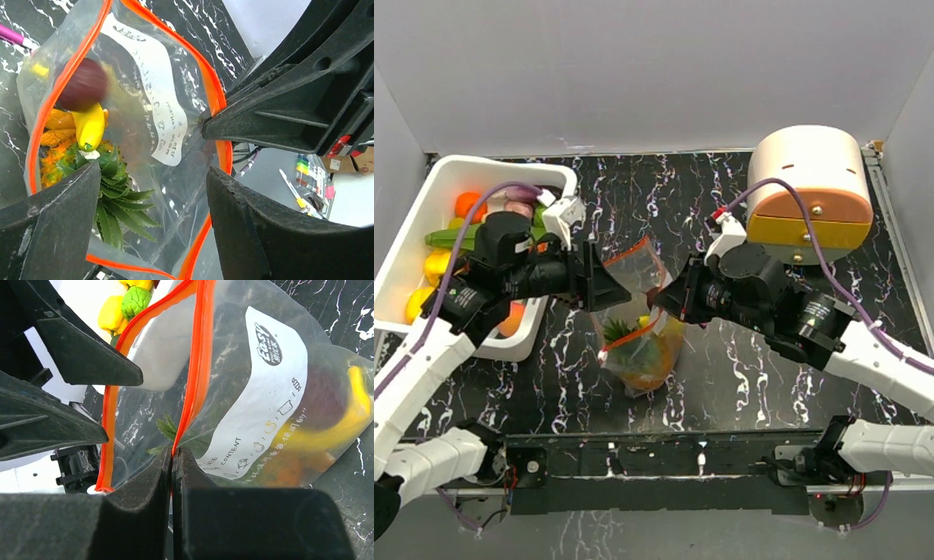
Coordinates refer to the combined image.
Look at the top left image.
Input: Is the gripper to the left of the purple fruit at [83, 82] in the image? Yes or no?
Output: No.
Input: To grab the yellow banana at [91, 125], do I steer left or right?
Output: Left.
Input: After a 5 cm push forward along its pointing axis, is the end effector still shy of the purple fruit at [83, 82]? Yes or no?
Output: Yes.
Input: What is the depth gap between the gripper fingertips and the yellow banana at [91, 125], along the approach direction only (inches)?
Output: Approximately 3.5 in.
